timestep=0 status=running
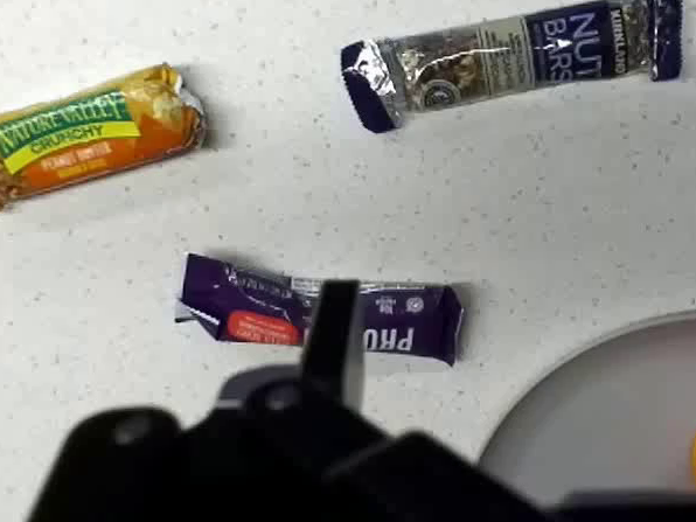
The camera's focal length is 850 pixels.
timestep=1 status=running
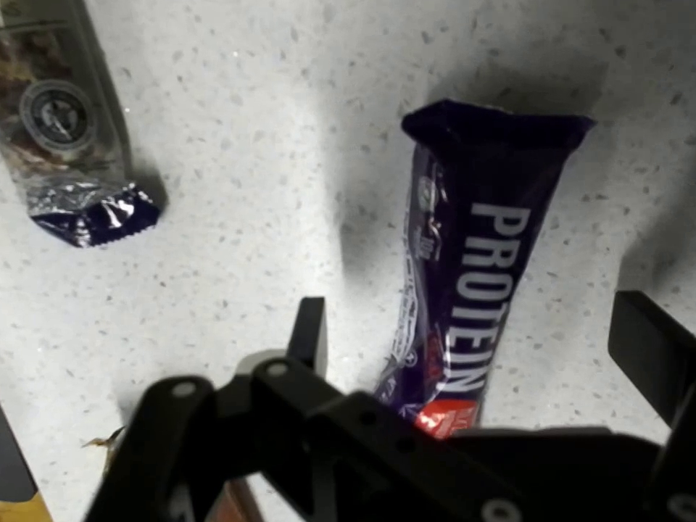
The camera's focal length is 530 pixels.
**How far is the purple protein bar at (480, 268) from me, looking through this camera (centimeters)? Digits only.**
14.1

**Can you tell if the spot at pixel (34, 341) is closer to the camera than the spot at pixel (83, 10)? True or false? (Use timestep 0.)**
false

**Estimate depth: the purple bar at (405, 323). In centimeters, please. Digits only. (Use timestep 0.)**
44.0

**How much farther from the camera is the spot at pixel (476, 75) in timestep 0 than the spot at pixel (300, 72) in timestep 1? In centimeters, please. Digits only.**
24.3

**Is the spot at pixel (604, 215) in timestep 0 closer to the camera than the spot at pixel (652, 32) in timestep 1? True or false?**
false

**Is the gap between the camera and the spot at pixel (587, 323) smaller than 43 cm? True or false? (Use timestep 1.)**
true

